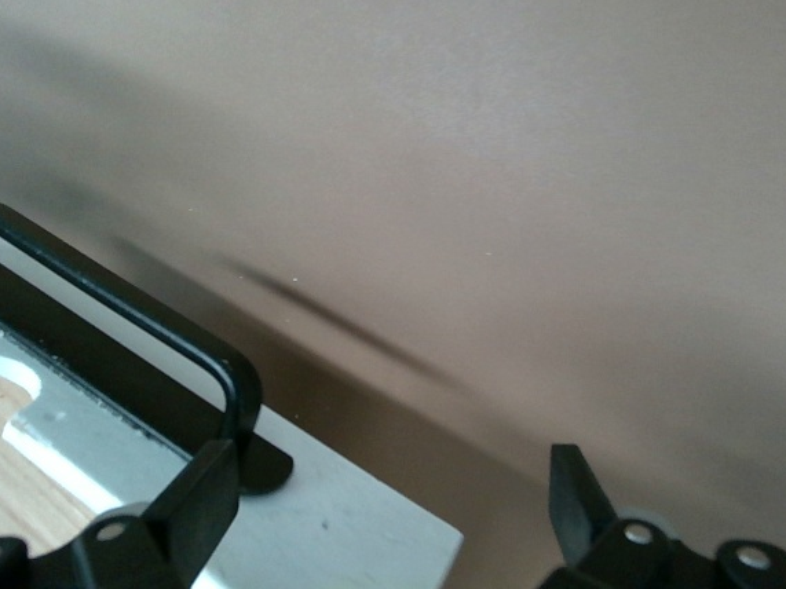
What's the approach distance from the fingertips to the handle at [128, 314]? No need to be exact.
3 centimetres

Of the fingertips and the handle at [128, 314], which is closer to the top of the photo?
The handle at [128, 314]

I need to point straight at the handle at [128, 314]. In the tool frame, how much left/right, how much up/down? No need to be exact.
Left 10 centimetres, up 4 centimetres

